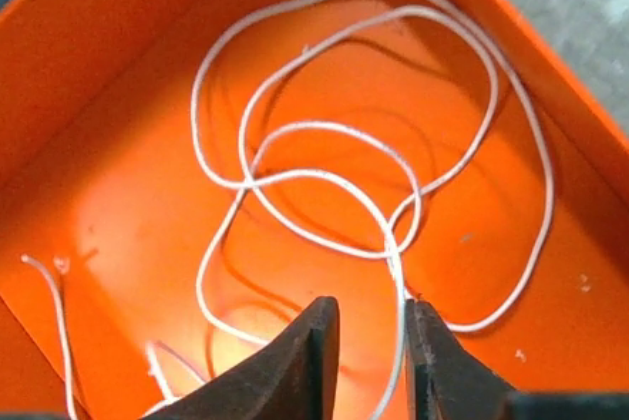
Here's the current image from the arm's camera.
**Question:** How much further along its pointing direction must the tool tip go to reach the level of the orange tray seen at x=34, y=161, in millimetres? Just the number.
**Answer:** 75

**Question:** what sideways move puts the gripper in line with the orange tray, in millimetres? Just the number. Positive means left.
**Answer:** 120

